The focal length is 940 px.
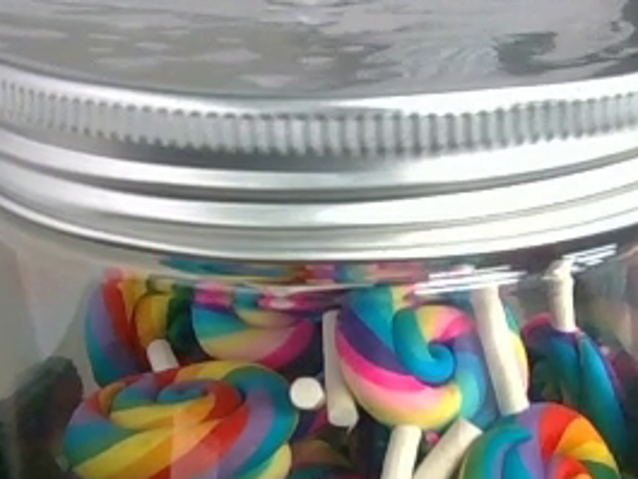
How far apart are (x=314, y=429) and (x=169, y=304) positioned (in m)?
0.016

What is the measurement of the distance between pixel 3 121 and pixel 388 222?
3.3 cm

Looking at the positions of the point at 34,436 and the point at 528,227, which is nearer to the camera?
the point at 528,227

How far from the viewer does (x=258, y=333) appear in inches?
3.01

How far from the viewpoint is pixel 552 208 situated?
7.1 centimetres

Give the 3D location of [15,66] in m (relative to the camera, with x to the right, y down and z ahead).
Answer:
(-0.024, -0.014, 0.076)

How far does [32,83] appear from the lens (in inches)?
2.88

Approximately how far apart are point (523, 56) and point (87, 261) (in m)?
0.039

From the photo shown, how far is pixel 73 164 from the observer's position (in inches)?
2.87

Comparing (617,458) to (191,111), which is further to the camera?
(617,458)

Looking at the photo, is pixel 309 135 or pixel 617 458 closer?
pixel 309 135

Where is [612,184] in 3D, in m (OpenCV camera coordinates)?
(0.023, -0.004, 0.073)

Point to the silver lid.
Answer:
(340, 22)

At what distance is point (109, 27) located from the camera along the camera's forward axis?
89mm

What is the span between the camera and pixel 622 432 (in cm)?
9.0

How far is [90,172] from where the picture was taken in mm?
72

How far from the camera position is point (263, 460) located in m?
0.081
